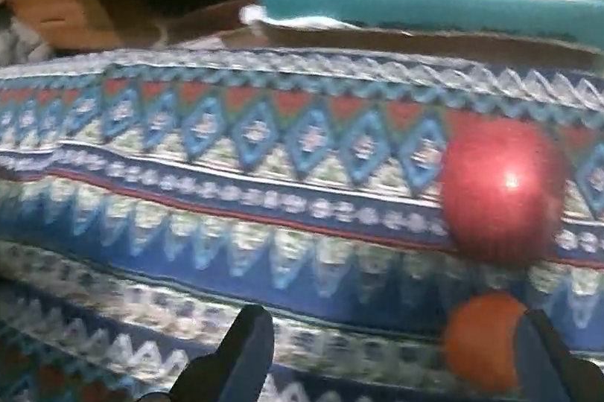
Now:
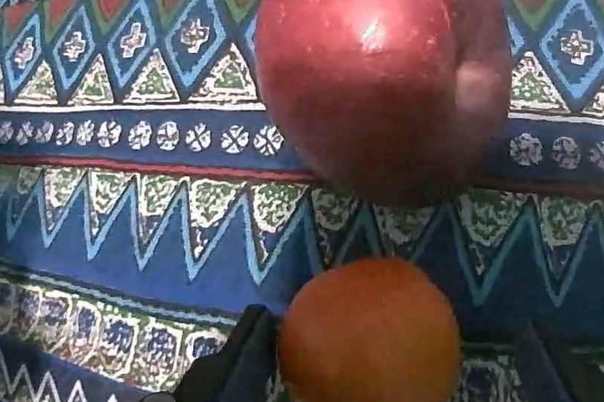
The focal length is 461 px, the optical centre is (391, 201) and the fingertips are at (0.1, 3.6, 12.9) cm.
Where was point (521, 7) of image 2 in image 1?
[567, 151]
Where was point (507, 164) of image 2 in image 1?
[557, 248]
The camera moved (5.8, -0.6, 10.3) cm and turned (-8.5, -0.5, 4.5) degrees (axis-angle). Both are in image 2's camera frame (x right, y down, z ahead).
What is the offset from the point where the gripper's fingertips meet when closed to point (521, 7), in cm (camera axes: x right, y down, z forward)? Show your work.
In image 1: (567, 151)
Lens distortion: too large to triangulate
Estimated depth: about 15.1 cm
Right of the camera: about 4.7 cm
Down from the camera: about -7.0 cm
From the fingertips = (right, down, depth) - fingertips = (4.7, -7.0, 15.1) - (0.1, 3.6, 12.9) = (4.6, -10.6, 2.2) cm
Between the fingers? no
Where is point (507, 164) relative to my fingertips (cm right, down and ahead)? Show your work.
In image 1: (557, 248)
Lens distortion: too large to triangulate
Estimated depth: about 14.4 cm
Right of the camera = (x - centre x) * depth / focal length = (507 - 391) * 14.4 / 461 = 3.6 cm
Down from the camera = (y - centre y) * depth / focal length = (164 - 201) * 14.4 / 461 = -1.2 cm
From the fingertips = (right, down, depth) - fingertips = (3.6, -1.2, 14.4) - (0.1, 3.6, 12.9) = (3.5, -4.8, 1.5) cm
Between the fingers? no
